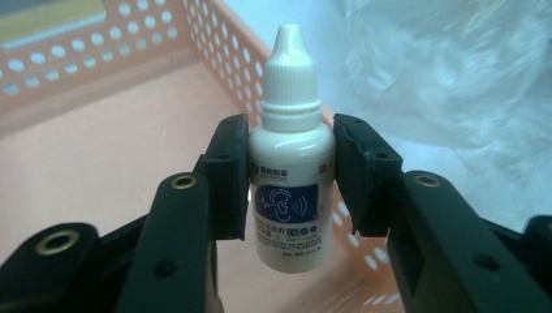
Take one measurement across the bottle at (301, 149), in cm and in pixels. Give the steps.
Actual size ~ 2.9 cm
Endpoints: (250, 149), (335, 149)
Size in the image = 335 - 250 = 85 px
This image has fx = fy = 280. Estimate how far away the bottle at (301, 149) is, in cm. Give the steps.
Depth = focal length * actual size / size in the image = 280 * 2.9 / 85 = 9.6 cm
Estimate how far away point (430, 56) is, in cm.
27.8
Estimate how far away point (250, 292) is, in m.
0.17
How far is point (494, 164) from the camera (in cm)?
21.6
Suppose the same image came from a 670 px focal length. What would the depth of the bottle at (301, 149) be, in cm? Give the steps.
Depth = focal length * actual size / size in the image = 670 * 2.9 / 85 = 22.9 cm
